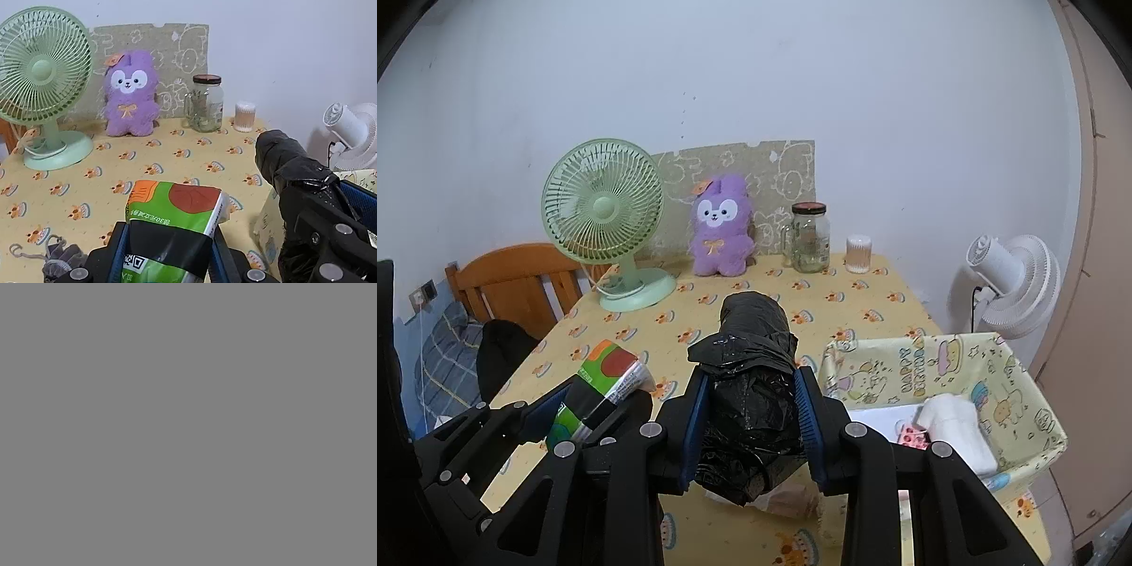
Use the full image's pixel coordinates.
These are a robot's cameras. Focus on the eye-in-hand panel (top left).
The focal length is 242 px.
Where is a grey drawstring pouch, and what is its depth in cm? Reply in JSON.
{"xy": [62, 261], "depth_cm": 23.0}
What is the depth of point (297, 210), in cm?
10.0
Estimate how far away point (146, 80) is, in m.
0.568
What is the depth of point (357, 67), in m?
0.670
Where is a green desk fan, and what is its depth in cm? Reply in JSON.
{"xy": [36, 84], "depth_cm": 34.4}
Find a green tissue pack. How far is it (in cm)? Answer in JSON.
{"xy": [174, 229], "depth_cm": 10.1}
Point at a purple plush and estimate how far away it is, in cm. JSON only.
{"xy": [129, 95], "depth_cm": 55.9}
